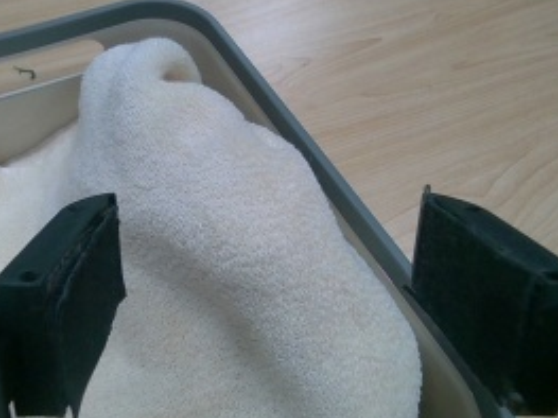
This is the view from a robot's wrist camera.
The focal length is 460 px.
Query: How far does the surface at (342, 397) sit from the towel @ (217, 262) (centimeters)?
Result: About 5.5cm
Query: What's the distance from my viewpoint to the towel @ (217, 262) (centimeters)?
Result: About 14.4cm
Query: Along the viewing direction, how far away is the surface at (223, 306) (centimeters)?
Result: About 14.9cm
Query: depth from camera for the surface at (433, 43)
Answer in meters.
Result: About 0.408m
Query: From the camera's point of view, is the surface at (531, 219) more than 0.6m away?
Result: No
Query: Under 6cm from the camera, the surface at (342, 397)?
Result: No
